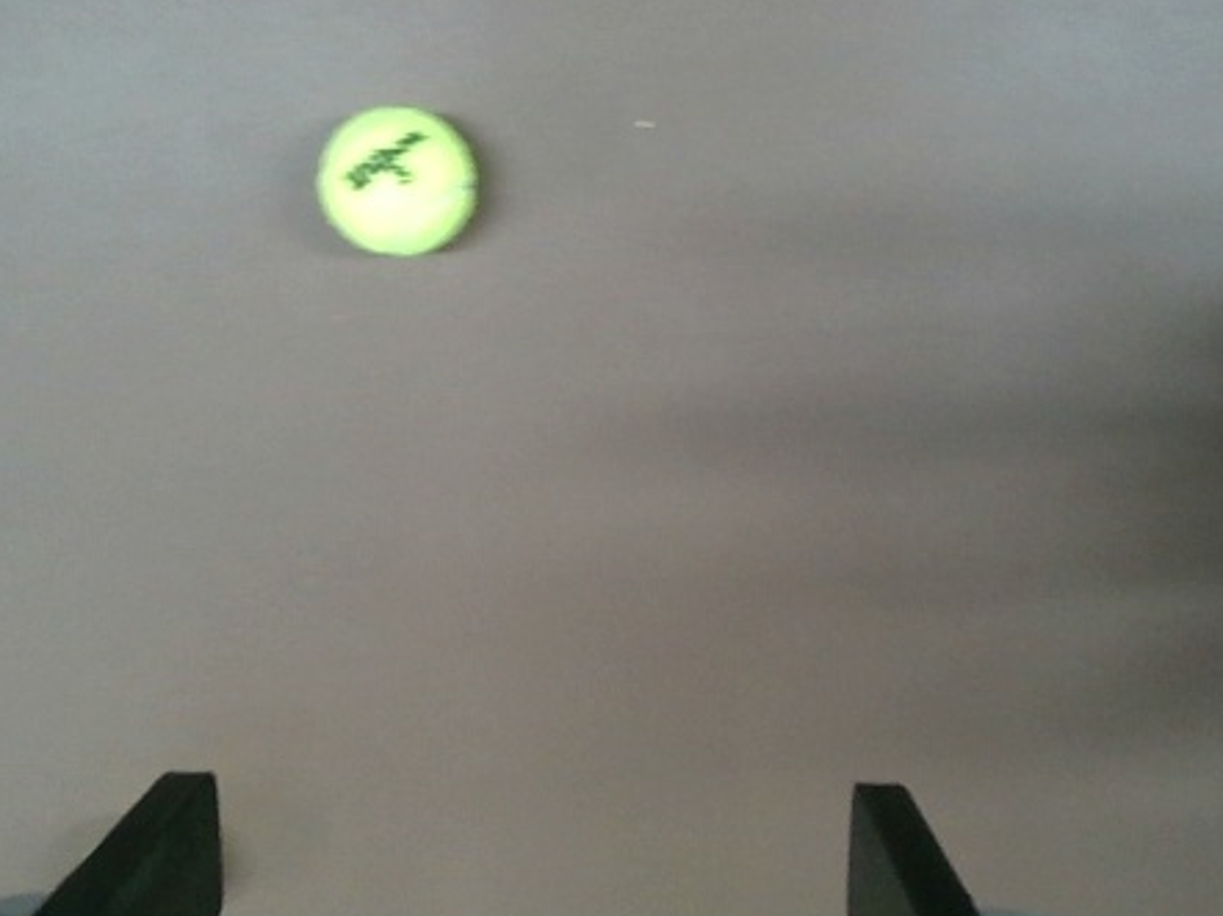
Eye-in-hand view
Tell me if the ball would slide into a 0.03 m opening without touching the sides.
No.
